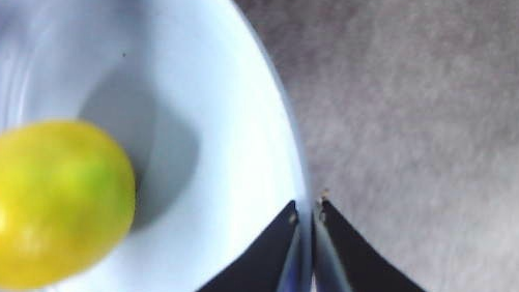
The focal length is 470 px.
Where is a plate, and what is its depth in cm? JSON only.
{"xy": [101, 25], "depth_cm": 18.1}
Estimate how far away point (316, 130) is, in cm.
27.5
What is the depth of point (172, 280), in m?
0.18
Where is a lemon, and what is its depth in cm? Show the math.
Pixel: (53, 182)
Endpoints: (51, 121), (51, 282)
Size in the image = 282 - 121 = 161 px
Actual size ~ 5.9 cm
Distance = focal length * actual size / size in the image = 470 * 5.9 / 161 = 17.2 cm
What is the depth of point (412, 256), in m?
0.25
